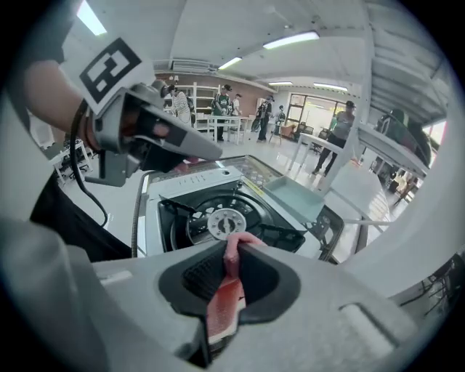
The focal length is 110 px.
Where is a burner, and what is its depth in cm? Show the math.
Location: (225, 221)
Endpoints: (208, 230), (242, 215)
Size in the image = sqrt((242 - 208)^2 + (230 - 215)^2) = 37 px
Physical size ≈ 6.8 cm
Depth = focal length * physical size / size in the image = 110 * 6.8 / 37 = 20.2 cm
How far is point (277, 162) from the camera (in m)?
2.403
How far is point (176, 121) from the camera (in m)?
0.091
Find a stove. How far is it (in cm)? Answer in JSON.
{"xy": [191, 209], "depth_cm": 18.4}
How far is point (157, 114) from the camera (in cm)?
7.9
